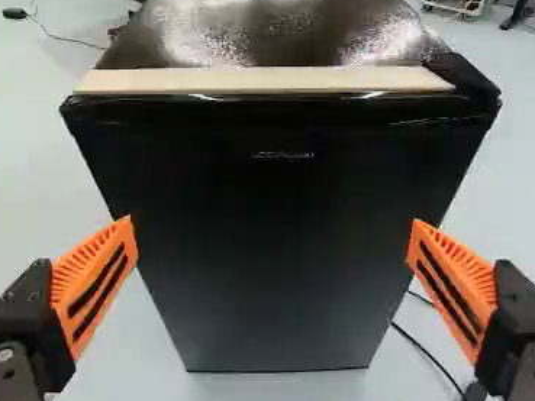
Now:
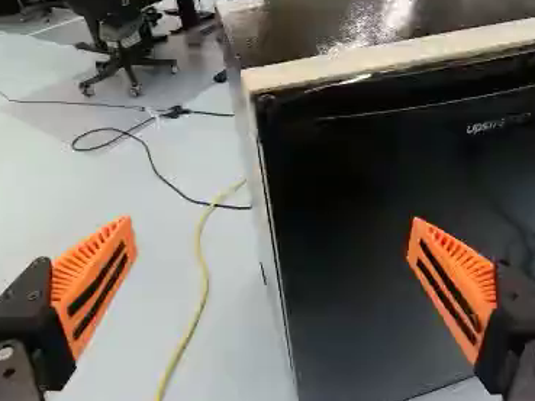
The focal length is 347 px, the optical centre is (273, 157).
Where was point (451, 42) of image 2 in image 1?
[263, 78]
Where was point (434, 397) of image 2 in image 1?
[306, 378]
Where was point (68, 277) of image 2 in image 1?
on the gripper
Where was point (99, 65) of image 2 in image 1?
[131, 15]
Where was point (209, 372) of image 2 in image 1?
[130, 308]
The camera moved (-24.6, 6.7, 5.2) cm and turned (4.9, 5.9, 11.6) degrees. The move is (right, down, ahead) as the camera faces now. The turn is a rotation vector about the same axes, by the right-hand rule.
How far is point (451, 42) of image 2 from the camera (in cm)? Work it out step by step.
Same point in image 1: (263, 78)
Lens distortion: small
With the camera's turn undone = (263, 78) rotated by (-4.9, -5.9, -11.6) degrees = (215, 115)
Parallax in x = 215 - 451 = -236 px
Pixels from centre = 215 - 273 = -58 px
Depth = (focal length × move right - pixels from centre × move ahead) / parallax = (347 × (-24.6) - (-58) × 5.2) / (-236) = (-8536.2 - (-301.6)) / (-236) = -8234.6 / (-236) = 34.9 cm
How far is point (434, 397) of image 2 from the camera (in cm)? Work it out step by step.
Same point in image 1: (306, 378)
Lens distortion: small
With the camera's turn undone = (306, 378) rotated by (-4.9, -5.9, -11.6) degrees = (320, 411)
Parallax in x = 320 - 434 = -114 px
Pixels from centre = 320 - 273 = 47 px
Depth = (focal length × move right - pixels from centre × move ahead) / parallax = (347 × (-24.6) - 47 × 5.2) / (-114) = (-8536.2 - 244.4) / (-114) = -8780.6 / (-114) = 77.0 cm
